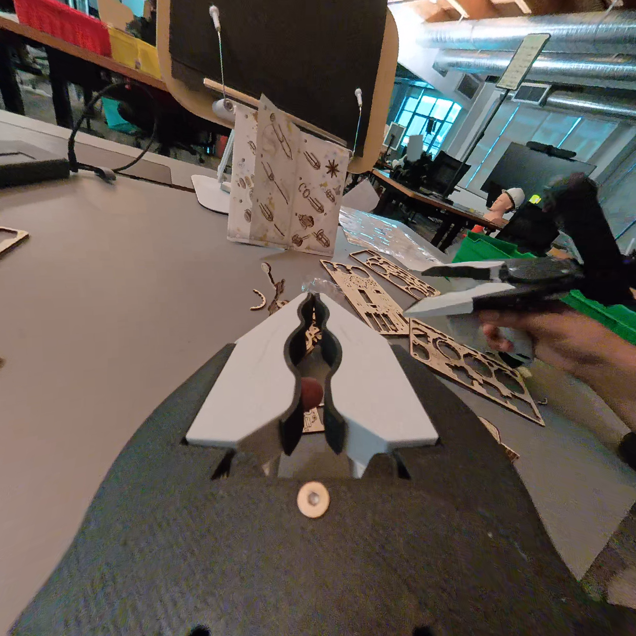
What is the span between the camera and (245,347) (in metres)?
0.09

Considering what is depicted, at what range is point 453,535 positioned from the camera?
4.6 centimetres

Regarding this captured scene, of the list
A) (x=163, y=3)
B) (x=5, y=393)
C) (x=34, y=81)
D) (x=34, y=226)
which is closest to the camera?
(x=5, y=393)

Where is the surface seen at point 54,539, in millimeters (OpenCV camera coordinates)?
(-110, 92, 111)

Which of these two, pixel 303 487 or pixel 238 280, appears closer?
pixel 303 487

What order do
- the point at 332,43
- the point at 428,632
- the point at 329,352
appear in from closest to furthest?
the point at 428,632
the point at 329,352
the point at 332,43

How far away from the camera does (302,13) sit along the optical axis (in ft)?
1.16

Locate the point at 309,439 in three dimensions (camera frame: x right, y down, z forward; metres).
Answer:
(-0.006, 0.084, 0.185)

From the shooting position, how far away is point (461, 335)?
282mm

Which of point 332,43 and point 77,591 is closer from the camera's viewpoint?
point 77,591

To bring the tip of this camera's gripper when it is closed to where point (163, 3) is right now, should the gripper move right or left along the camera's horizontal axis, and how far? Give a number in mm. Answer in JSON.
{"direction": "left", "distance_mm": 168}

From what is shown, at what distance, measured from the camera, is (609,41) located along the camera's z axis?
3325mm

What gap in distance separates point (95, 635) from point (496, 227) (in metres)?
3.61

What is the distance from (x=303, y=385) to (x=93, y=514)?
0.16 metres

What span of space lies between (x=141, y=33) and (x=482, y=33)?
5538 mm

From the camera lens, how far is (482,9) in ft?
14.98

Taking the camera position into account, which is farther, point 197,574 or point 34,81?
point 34,81

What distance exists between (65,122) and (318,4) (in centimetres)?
179.7

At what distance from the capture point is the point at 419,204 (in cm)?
245.8

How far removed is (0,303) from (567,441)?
51.6 cm

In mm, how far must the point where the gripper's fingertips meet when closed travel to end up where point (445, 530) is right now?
120

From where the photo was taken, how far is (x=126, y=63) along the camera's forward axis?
1.19m

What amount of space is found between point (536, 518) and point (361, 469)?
0.137 feet

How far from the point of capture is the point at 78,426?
144mm

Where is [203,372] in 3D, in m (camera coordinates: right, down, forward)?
(-0.036, 0.017, 0.083)

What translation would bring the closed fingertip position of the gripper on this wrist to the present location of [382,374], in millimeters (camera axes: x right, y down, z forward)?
(20, 32, -70)

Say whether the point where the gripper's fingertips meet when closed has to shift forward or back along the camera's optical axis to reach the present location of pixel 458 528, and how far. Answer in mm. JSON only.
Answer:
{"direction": "back", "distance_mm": 106}
